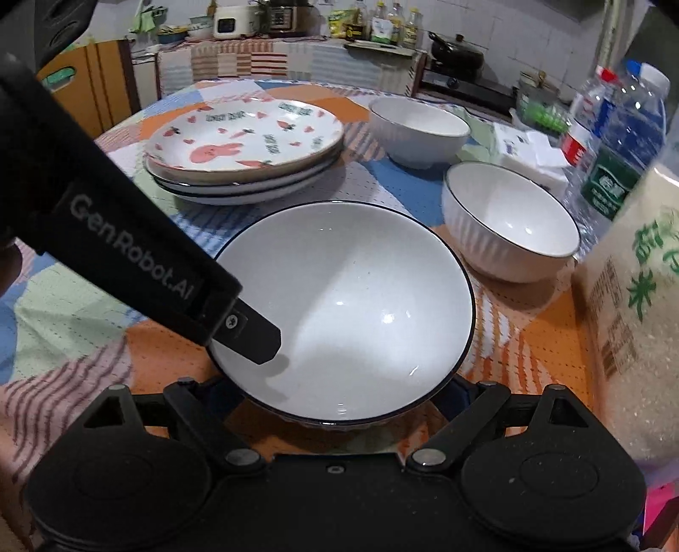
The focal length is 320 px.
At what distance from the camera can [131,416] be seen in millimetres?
66

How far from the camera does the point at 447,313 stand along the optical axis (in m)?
0.134

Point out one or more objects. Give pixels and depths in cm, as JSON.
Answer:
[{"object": "stove", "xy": [460, 84], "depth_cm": 105.9}, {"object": "ribbed white bowl", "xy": [509, 224], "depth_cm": 24.3}, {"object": "rabbit plate", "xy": [246, 148], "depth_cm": 29.2}]

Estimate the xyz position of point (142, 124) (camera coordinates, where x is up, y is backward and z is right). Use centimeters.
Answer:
(29.9, -42.1, -34.1)

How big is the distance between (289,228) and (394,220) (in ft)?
0.178

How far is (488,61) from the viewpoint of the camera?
1.167m

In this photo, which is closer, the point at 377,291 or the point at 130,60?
the point at 377,291

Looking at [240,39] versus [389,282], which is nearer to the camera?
[389,282]

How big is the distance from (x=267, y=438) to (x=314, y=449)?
0.024 m

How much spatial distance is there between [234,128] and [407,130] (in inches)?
7.90

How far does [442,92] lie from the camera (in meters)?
1.103

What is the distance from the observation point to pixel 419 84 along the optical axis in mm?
1088

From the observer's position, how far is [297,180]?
24.0 centimetres

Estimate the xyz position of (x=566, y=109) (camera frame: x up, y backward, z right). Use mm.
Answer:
(290, -332, 362)

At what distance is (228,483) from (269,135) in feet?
1.129

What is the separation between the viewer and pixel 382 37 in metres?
1.168

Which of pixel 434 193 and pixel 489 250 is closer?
pixel 489 250

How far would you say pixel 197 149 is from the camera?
0.287 meters
